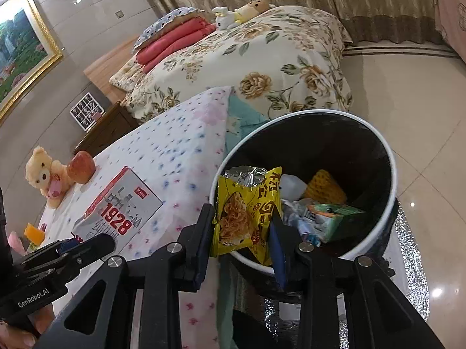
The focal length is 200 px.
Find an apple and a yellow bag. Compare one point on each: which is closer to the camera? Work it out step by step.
Apple: at (81, 167), depth ≈ 41.8 cm
Yellow bag: at (245, 210), depth ≈ 10.4 cm
Compare the depths: 10.4 < 41.8
Closer: yellow bag
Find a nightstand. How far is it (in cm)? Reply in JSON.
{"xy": [115, 123], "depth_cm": 132.7}
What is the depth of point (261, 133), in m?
0.269
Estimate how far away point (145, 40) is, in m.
1.179
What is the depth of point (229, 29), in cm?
103.5
